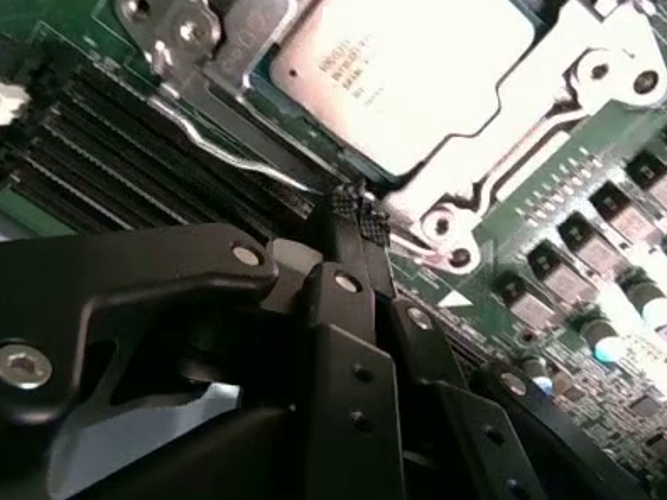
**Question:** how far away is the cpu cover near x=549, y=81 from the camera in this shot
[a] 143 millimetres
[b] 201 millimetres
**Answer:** [a] 143 millimetres

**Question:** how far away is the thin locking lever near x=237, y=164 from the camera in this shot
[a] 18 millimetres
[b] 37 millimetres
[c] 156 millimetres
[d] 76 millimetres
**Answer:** [c] 156 millimetres

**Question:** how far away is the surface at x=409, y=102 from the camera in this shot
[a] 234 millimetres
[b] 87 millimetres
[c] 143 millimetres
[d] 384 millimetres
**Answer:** [c] 143 millimetres

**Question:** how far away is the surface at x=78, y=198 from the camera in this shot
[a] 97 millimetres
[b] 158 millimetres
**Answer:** [b] 158 millimetres

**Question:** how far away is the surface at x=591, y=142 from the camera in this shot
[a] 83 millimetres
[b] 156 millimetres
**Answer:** [b] 156 millimetres

